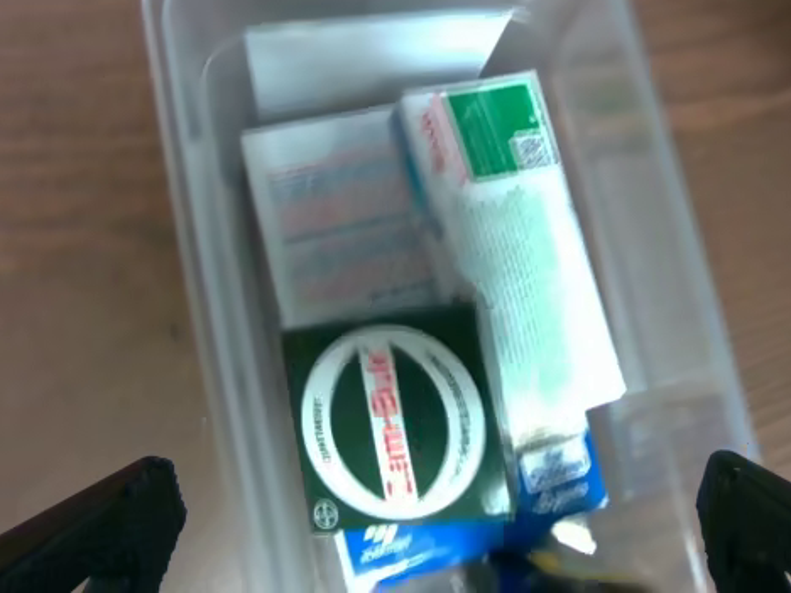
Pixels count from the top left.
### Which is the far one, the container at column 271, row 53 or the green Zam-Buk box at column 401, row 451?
container

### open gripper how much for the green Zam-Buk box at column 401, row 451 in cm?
5.9

